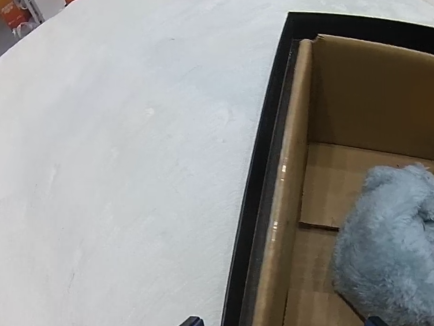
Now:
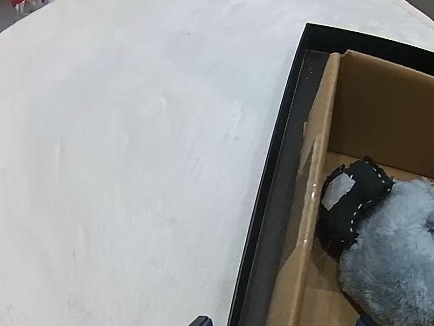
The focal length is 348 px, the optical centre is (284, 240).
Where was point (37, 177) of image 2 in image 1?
[35, 201]
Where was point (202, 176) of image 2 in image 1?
[191, 184]
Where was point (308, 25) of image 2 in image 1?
[290, 14]
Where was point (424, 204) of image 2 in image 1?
[416, 192]
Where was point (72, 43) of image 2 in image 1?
[60, 63]
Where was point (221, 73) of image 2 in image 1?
[205, 74]
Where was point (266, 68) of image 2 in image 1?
[252, 63]
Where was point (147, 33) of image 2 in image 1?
[132, 44]
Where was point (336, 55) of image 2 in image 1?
[306, 42]
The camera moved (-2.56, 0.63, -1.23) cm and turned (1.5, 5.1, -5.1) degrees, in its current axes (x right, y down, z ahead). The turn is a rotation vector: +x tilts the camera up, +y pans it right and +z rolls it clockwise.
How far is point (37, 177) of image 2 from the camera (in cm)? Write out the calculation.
Same point in image 1: (35, 201)
Lens distortion: too large to triangulate
Estimated depth ≈ 24.9 cm
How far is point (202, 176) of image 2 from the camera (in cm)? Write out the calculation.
Same point in image 1: (191, 184)
Lens distortion: small
Corrected for the turn = (191, 184) rotated by (-1.5, -5.1, 5.1) degrees = (163, 182)
Disparity in x = 163 − 202 = -39 px
Pixels from centre = 163 − 284 = -121 px
Depth = (focal length × move right − pixels from centre × move ahead) / disparity = (348 × (-2.56) − (-121) × (-1.23)) / (-39) = (-890.88 − 148.83) / (-39) = -1039.71 / (-39) = 26.7 cm
